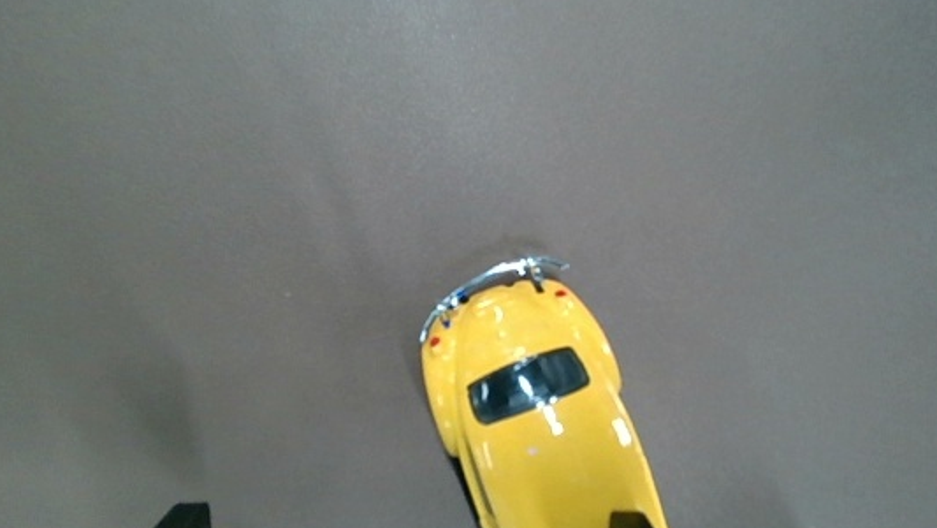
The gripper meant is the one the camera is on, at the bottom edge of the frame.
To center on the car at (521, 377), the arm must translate right.
